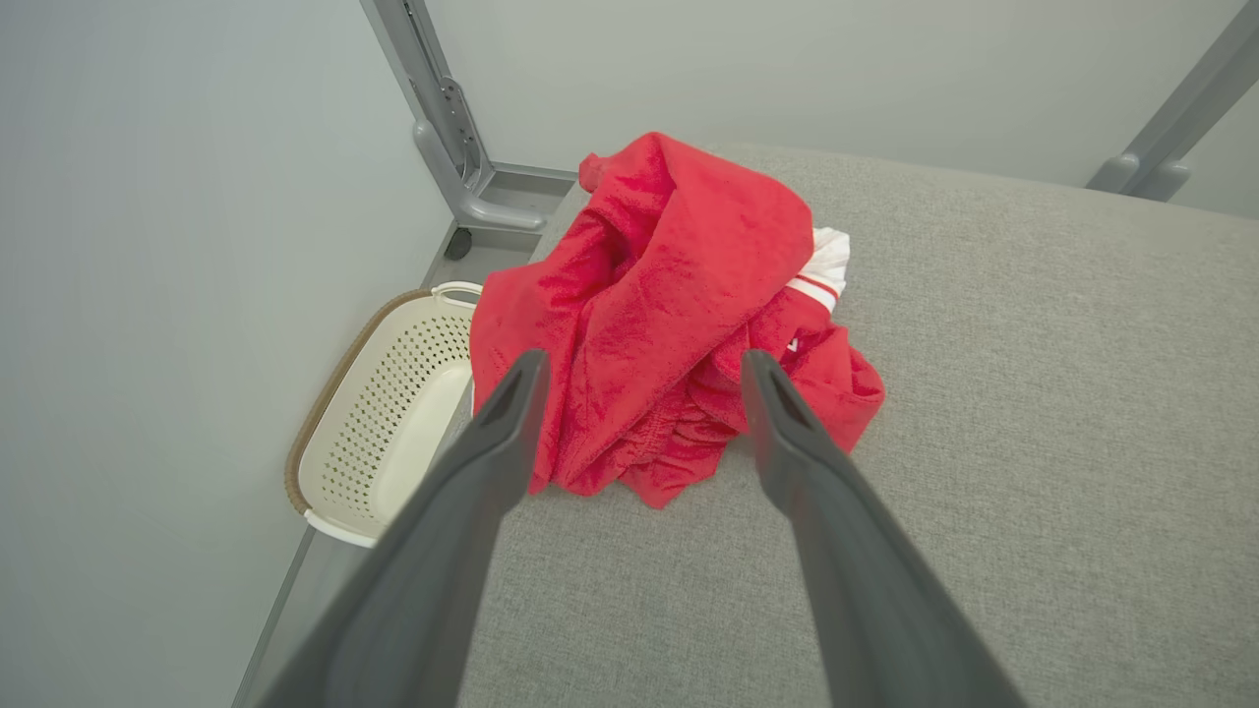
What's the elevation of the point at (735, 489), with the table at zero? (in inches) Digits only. 0.0
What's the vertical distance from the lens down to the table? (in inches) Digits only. 11.0
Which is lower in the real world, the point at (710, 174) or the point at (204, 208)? point at (204, 208)
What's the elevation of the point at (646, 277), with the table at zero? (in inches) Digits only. 4.6
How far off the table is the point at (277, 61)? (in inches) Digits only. 2.7
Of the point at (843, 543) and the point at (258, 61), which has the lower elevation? point at (258, 61)
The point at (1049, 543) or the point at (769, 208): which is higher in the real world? point at (769, 208)
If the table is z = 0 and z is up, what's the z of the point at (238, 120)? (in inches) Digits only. 2.3
